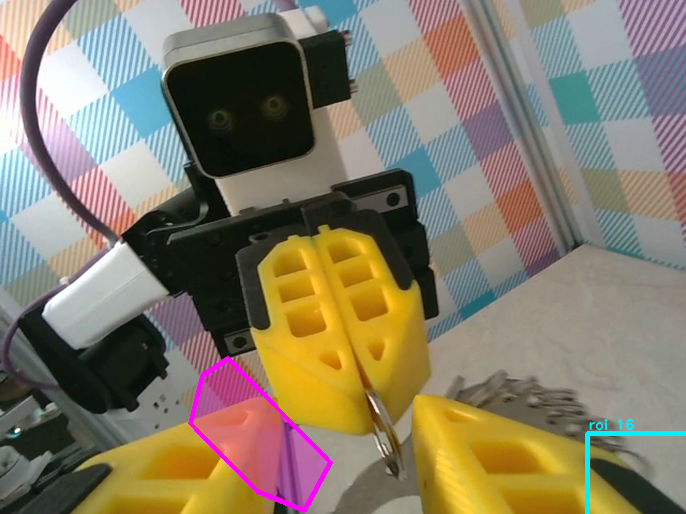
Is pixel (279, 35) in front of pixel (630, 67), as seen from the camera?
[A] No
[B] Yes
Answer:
[B]
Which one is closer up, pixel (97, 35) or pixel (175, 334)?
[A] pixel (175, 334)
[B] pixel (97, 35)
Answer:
[B]
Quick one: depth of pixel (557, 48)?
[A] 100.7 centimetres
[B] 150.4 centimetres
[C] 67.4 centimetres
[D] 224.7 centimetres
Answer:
[C]
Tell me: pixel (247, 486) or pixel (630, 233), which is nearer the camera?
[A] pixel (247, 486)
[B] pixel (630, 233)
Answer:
[A]
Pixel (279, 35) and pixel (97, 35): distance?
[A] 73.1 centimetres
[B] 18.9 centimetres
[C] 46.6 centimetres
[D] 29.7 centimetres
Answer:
[A]
